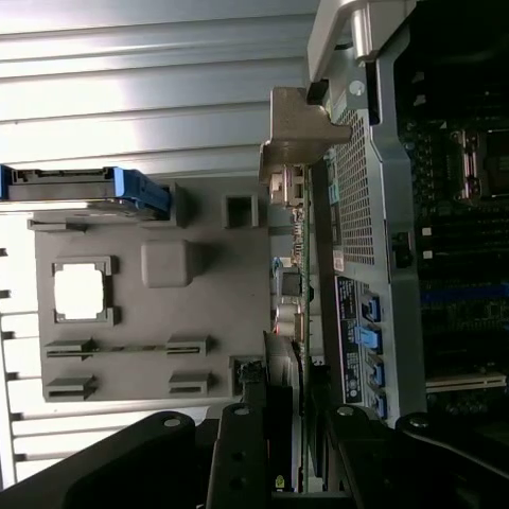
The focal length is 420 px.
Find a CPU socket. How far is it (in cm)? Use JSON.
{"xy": [504, 167], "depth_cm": 37.6}
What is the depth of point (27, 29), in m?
0.39
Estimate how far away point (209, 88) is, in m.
0.39
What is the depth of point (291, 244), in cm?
39.7
